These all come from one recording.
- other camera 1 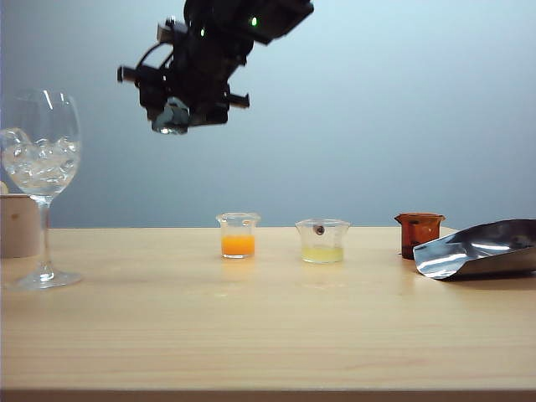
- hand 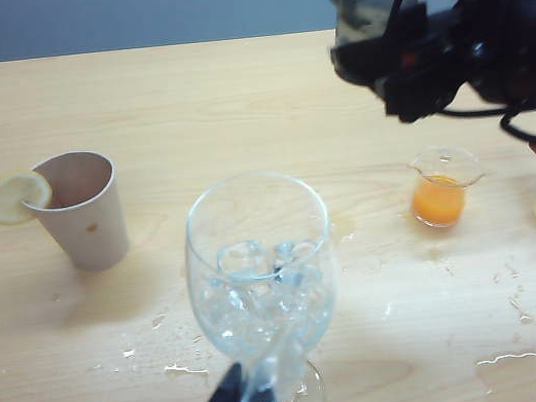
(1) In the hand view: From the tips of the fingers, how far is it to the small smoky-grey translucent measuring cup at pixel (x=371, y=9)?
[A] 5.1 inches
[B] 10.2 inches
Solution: [B] 10.2 inches
